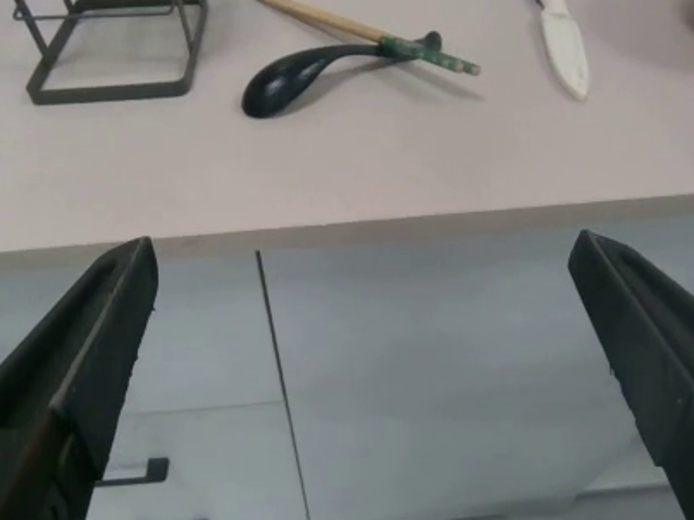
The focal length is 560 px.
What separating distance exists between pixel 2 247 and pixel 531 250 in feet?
1.004

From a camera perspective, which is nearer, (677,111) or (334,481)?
(677,111)

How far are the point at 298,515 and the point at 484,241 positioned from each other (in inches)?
22.05

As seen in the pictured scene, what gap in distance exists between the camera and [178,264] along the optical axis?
0.327 meters

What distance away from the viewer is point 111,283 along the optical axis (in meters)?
0.104

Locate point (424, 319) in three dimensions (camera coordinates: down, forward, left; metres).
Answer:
(0.043, 0.409, -0.055)

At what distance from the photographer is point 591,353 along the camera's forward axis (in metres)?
0.489

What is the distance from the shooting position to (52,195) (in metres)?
0.313

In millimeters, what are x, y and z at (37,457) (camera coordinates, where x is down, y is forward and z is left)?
(26, 71, 41)

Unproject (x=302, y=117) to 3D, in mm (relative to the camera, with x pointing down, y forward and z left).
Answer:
(-91, 365, 30)

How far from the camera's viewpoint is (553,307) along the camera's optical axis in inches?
16.51

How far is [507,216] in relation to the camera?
31.2 centimetres

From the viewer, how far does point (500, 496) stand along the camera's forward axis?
789 mm

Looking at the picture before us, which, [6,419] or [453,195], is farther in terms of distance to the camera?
[453,195]

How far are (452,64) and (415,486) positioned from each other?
535 millimetres

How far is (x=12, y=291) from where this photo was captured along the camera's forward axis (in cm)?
32.6

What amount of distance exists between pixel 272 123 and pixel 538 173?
6.52 inches

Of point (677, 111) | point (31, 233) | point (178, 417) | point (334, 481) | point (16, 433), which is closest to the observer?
point (16, 433)

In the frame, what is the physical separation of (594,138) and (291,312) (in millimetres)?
223

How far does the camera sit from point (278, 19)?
0.468 metres

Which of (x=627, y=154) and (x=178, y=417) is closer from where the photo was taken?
(x=627, y=154)

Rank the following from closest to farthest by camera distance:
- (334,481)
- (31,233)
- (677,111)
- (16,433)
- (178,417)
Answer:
(16,433), (31,233), (677,111), (178,417), (334,481)

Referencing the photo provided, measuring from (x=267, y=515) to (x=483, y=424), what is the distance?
1.113ft
